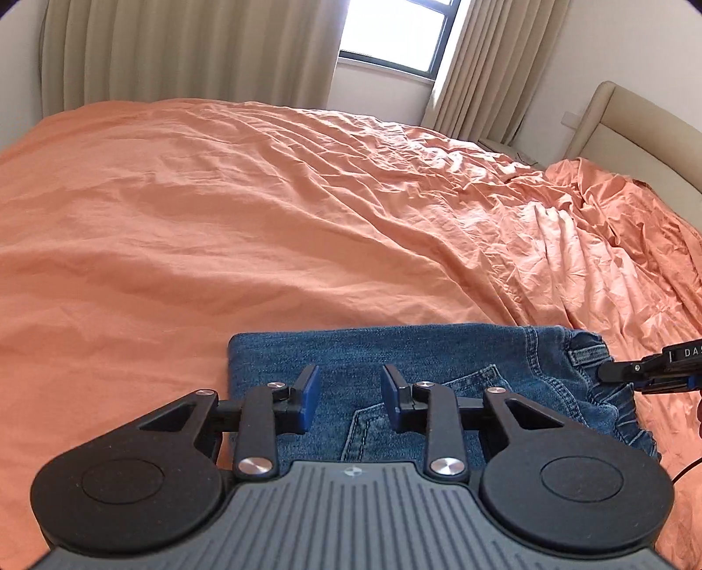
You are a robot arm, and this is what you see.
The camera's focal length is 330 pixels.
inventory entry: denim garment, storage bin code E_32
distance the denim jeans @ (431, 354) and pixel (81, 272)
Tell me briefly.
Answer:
Somewhere around 12.6 inches.
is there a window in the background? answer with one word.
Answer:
yes
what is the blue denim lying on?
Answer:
the blue denim is lying on an orange bedspread.
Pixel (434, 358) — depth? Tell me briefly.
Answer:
Roughly 8.9 inches from the viewpoint.
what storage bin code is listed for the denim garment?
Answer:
the storage bin code listed is E_32.
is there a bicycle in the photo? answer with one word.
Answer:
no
